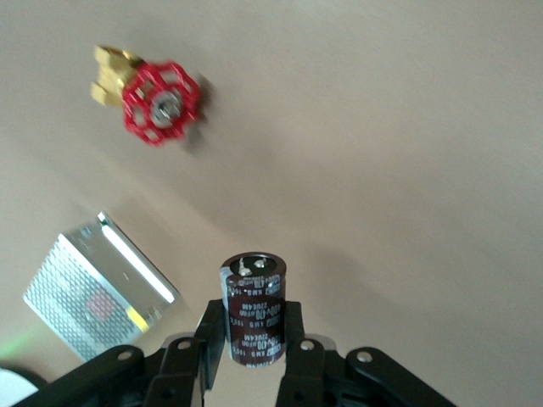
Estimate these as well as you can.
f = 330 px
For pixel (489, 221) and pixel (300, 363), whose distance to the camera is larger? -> pixel (489, 221)
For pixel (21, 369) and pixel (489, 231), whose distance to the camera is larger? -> pixel (21, 369)
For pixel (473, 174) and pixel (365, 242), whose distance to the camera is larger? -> pixel (365, 242)
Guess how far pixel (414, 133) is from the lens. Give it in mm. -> 182 mm, roughly.
